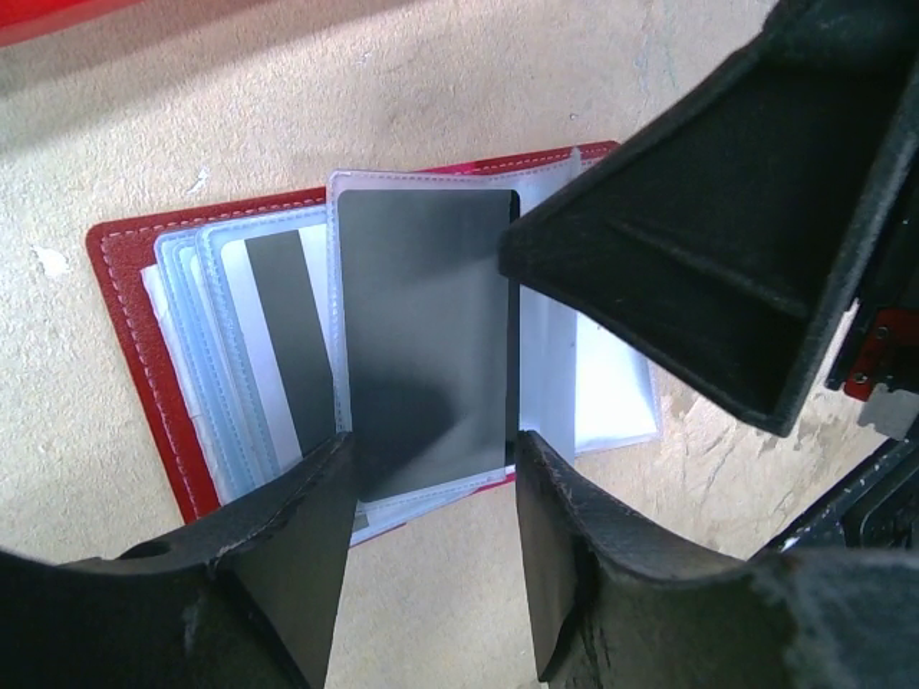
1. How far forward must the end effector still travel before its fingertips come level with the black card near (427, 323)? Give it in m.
0.029
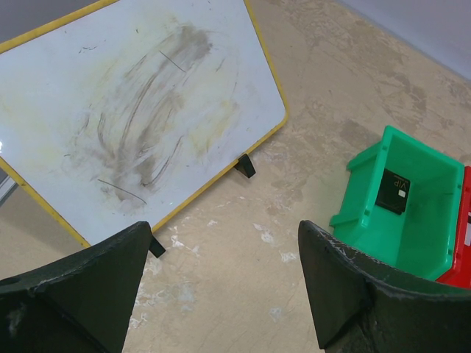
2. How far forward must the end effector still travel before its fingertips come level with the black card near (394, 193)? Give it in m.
0.184
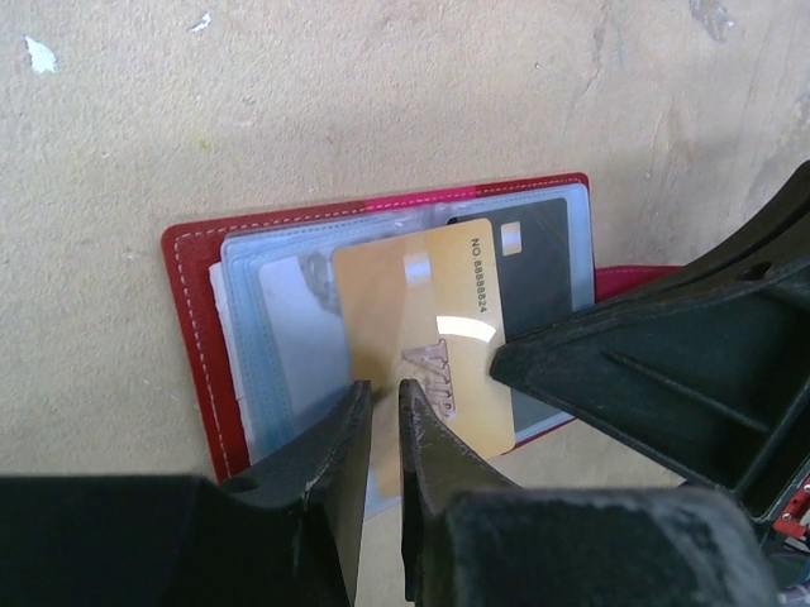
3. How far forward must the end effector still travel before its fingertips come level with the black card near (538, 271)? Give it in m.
0.050
